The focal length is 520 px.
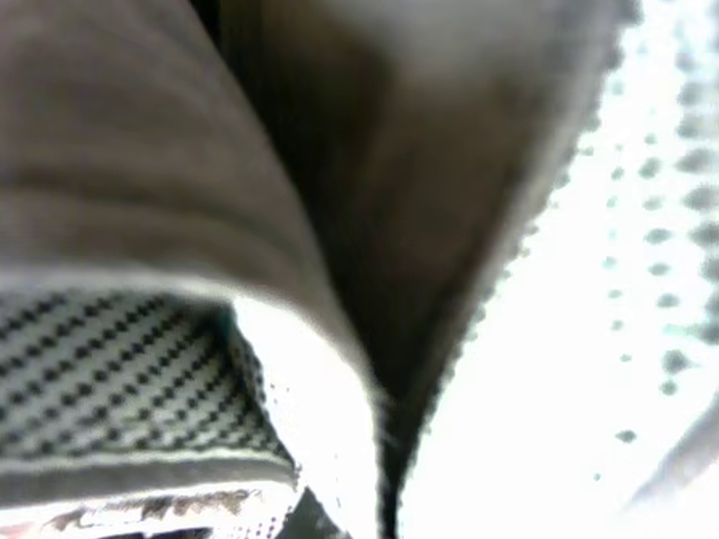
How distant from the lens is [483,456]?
0.075 meters

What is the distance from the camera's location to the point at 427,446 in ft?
0.256

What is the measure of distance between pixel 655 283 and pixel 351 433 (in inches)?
1.89

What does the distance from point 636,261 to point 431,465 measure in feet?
0.133

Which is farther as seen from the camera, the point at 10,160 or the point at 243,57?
the point at 243,57

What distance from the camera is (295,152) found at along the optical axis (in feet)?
0.389

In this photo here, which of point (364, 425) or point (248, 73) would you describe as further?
point (248, 73)

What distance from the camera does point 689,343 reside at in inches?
2.44

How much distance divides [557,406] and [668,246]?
0.026 metres

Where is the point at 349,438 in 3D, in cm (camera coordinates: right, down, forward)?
(-0.1, 2.6, 8.1)

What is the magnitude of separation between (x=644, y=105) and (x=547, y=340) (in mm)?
32

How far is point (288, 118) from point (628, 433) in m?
0.092

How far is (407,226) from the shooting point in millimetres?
102

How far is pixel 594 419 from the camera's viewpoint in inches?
2.70

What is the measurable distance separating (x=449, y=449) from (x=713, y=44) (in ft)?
0.202

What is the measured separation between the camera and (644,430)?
0.066m

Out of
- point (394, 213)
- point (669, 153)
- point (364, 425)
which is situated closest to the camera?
point (669, 153)

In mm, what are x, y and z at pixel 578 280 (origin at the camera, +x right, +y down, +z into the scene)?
(28, 1, 66)

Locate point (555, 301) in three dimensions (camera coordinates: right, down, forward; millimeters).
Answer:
(26, 4, 68)

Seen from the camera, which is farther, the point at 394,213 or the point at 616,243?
the point at 394,213

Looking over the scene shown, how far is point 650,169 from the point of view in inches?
2.32

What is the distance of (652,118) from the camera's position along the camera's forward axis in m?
0.058

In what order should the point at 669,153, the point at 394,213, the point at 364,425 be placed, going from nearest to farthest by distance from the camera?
the point at 669,153, the point at 364,425, the point at 394,213
